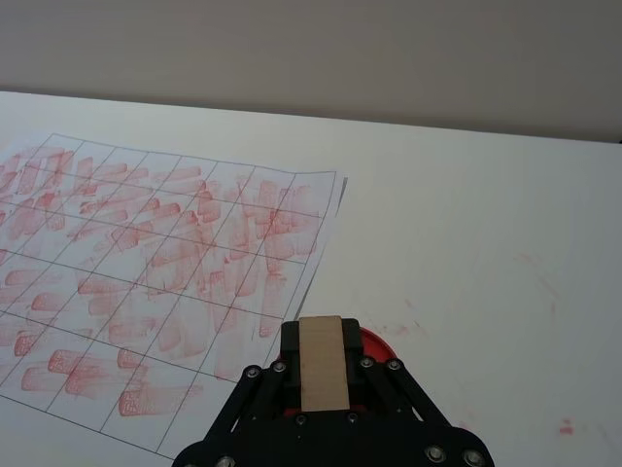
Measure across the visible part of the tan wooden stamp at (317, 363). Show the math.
Real size ≈ 1.7 cm
Endpoints: (300, 364), (345, 362)
Size in pixels = √((345 - 300)² + (364 - 362)²) = 45 px
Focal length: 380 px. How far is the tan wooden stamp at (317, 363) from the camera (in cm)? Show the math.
Depth = focal length × real size / size in pixels = 380 × 1.7 / 45 = 14.4 cm
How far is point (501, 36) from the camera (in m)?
0.245
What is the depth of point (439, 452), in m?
0.097
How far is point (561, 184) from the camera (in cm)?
25.4
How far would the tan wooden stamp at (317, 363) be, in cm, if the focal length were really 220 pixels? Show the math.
Depth = focal length × real size / size in pixels = 220 × 1.7 / 45 = 8.3 cm
